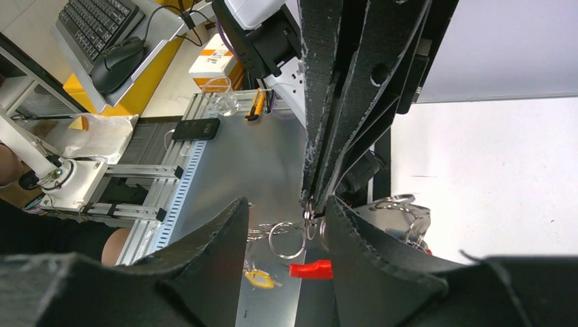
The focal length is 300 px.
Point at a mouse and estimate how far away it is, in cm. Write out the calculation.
Location: (119, 59)
Edge pixels: (94, 86), (140, 39)
Span in pixels = √((140 - 94)² + (86 - 39)²) = 66 px
True span ≈ 10.3 cm
Depth = focal length · true span / span in pixels = 300 · 10.3 / 66 = 46.8 cm
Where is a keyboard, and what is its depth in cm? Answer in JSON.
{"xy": [99, 22], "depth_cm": 54.0}
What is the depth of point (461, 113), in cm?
68.1
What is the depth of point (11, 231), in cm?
75.8
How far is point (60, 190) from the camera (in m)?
0.781
